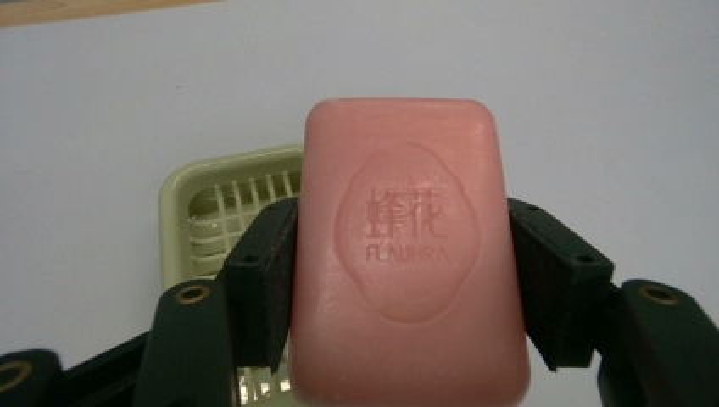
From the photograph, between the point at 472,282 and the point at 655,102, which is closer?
the point at 472,282

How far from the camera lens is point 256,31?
0.924 feet

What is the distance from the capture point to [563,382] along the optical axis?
0.18 m

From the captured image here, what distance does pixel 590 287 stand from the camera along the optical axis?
0.218ft

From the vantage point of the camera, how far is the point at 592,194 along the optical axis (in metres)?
0.23

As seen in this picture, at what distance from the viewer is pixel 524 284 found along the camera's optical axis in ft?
0.27

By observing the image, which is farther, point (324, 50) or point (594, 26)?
point (594, 26)

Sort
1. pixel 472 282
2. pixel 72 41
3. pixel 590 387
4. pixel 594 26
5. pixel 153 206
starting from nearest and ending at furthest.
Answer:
pixel 472 282 → pixel 590 387 → pixel 153 206 → pixel 72 41 → pixel 594 26

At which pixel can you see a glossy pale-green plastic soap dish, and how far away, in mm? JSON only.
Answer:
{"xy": [221, 211], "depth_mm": 187}

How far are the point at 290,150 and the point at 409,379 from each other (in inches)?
5.65

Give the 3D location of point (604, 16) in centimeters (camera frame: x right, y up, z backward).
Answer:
(22.7, 17.5, -33.9)

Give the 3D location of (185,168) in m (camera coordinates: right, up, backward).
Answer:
(-0.085, 0.017, -0.179)

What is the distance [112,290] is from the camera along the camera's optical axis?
178 mm

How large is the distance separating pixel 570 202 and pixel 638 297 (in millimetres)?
188

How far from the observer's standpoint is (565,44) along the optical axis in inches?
12.27

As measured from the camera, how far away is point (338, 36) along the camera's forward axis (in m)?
0.29

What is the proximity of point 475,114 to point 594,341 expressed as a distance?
5.3 centimetres
